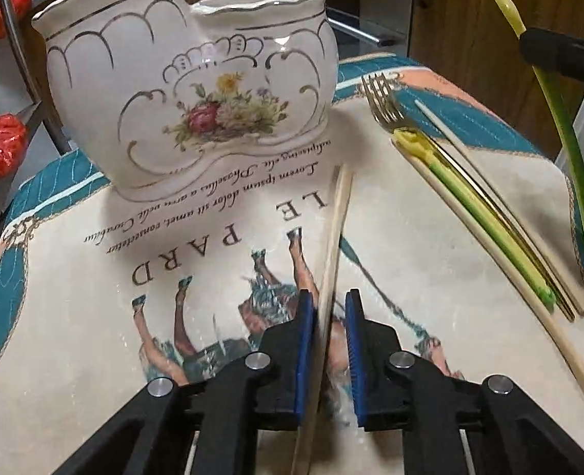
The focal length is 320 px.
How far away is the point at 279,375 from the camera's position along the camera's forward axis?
0.079m

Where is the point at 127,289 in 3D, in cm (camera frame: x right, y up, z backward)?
(-8.4, -2.7, -14.4)

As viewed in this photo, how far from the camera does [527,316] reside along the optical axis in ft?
0.363

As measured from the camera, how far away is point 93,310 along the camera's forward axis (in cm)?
13.8

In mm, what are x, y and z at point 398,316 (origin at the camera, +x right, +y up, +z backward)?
(43, -33, -123)

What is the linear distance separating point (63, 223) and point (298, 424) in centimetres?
20.1

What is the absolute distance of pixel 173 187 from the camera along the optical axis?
0.593ft

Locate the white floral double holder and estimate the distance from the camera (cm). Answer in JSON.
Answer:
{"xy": [187, 78], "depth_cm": 13.4}

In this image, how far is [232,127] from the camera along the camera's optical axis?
0.555 feet

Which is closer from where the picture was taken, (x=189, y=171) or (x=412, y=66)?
(x=189, y=171)

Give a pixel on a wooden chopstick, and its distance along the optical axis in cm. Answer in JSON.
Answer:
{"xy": [330, 258], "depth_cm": 14.4}

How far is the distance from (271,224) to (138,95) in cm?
9.3

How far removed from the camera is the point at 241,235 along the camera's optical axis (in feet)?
0.518

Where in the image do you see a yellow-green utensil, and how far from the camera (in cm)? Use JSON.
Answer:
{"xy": [474, 201], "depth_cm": 14.7}

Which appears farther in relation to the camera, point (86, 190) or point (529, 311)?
point (86, 190)

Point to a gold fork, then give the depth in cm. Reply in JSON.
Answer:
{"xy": [384, 104], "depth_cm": 22.1}

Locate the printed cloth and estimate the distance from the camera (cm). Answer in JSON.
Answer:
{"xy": [177, 258], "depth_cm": 15.3}

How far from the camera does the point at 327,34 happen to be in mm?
150

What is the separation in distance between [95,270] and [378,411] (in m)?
0.159

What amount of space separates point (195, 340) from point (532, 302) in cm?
15.2

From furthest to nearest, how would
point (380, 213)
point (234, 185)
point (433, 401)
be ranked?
point (234, 185)
point (380, 213)
point (433, 401)

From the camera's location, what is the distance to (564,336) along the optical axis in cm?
9.9
